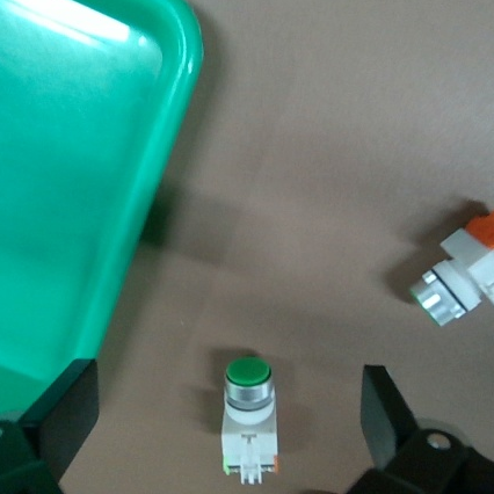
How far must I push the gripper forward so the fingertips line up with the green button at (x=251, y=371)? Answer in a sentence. Ignoring sideways offset, the green button at (x=251, y=371) is ahead of the fingertips along the gripper's pointing direction by 81 mm.
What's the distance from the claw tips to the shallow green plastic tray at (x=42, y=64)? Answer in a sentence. The separation between the fingertips and the shallow green plastic tray at (x=42, y=64) measures 178 mm.
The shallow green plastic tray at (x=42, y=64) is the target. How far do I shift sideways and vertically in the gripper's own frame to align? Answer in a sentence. Aligning the claw with the shallow green plastic tray at (x=42, y=64) in gripper coordinates takes 96 mm left and 134 mm up.
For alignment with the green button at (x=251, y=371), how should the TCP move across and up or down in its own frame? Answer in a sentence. The in-plane displacement from the gripper axis to the green button at (x=251, y=371) amounts to 6 mm right and 28 mm down.
